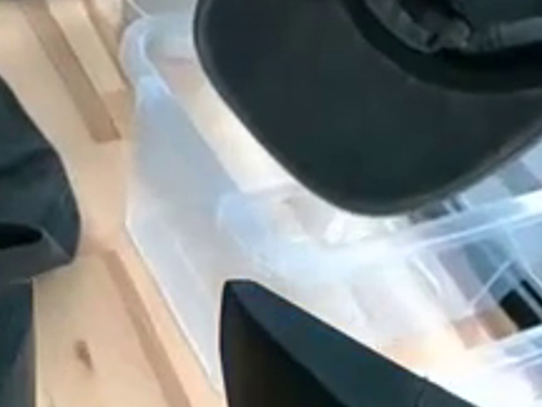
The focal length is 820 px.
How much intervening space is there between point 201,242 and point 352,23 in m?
0.132

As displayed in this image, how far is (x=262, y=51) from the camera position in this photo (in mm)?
424

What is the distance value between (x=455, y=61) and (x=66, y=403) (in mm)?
267

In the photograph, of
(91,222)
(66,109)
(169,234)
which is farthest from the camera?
(66,109)

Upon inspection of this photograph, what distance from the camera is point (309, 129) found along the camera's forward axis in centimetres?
43.2

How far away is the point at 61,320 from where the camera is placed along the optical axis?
0.481 metres

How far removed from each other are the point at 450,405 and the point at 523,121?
1.160ft

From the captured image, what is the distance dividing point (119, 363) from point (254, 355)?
1.278 ft

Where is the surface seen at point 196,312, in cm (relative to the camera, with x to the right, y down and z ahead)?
(-4.4, 6.3, 48.1)

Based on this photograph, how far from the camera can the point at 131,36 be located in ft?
1.446

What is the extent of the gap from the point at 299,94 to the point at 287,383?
1.134ft

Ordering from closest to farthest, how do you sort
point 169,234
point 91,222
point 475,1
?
point 475,1, point 169,234, point 91,222

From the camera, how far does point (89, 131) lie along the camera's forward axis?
597 mm

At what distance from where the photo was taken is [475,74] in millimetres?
414

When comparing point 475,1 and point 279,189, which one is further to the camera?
point 279,189

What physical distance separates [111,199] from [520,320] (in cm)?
27.5

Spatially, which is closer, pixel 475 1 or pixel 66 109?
pixel 475 1

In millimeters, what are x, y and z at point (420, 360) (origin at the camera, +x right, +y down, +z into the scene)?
(86, 95, 533)

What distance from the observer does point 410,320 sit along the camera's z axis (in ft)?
1.727

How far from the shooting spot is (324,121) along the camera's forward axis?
16.92 inches

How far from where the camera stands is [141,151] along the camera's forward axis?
1.536ft

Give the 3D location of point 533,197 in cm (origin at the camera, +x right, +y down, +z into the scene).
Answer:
(12.1, -0.3, 43.4)
